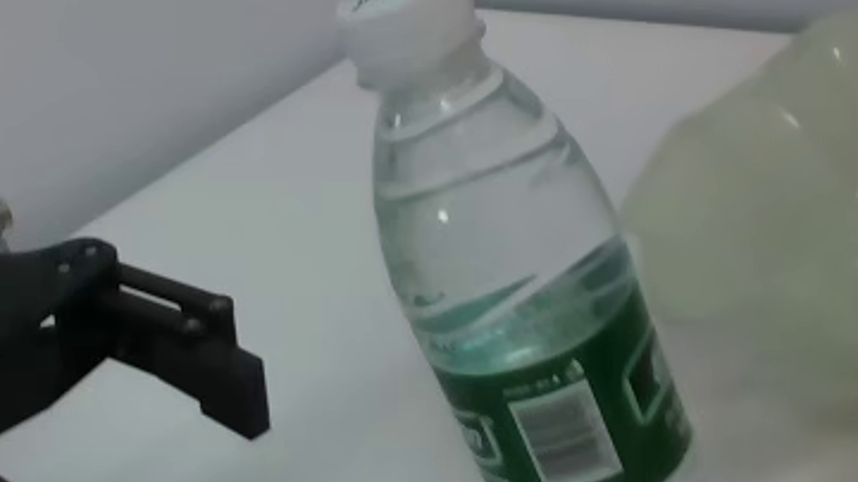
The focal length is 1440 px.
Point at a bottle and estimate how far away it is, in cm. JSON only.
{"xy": [544, 366], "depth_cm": 36.3}
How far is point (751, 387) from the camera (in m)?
0.457
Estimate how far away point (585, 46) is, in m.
0.750
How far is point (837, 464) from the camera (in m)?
0.411
